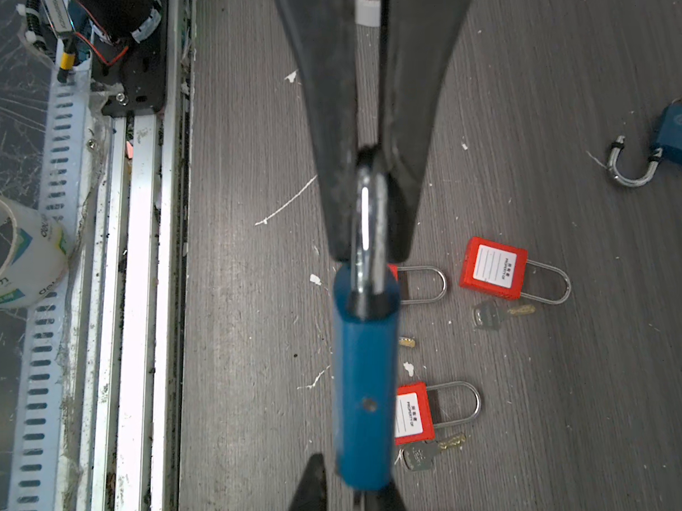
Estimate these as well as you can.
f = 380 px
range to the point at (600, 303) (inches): 12.1
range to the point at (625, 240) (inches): 12.4
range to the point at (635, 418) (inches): 11.3
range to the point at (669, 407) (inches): 11.3
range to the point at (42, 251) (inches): 12.6
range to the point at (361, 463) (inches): 2.9
